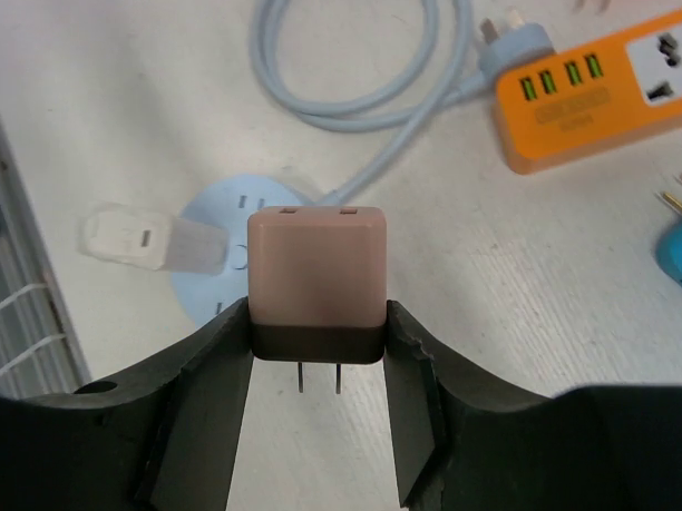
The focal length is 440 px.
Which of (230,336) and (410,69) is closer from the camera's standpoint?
(230,336)

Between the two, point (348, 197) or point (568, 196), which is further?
point (348, 197)

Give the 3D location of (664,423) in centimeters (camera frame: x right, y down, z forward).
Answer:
(2.4, 1.3, 3.2)

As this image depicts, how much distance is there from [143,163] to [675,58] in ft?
1.06

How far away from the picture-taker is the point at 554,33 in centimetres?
24.9

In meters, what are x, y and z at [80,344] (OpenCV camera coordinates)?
(-0.196, 0.067, 0.323)

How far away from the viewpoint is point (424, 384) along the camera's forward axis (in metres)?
0.08

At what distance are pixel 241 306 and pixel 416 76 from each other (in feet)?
0.65

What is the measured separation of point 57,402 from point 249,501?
0.26 meters

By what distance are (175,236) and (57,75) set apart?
9.54 inches

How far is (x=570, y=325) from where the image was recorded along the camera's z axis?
9.29 inches

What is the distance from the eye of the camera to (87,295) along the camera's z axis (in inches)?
12.78

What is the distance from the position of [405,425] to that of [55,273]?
33.5 cm

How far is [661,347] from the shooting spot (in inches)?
8.81

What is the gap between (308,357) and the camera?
0.13 meters

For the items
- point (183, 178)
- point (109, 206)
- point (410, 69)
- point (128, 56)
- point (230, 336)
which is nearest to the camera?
point (230, 336)

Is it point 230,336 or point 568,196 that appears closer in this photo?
point 230,336

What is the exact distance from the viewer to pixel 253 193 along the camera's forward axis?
0.26m

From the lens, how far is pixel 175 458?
0.245 feet

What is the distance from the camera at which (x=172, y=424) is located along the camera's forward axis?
2.88 inches

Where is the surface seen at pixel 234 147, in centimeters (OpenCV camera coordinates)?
(-7.3, -7.4, 30.0)

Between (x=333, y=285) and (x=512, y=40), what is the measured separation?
7.03 inches

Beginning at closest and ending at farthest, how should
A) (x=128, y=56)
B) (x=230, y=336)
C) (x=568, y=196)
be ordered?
(x=230, y=336) < (x=568, y=196) < (x=128, y=56)
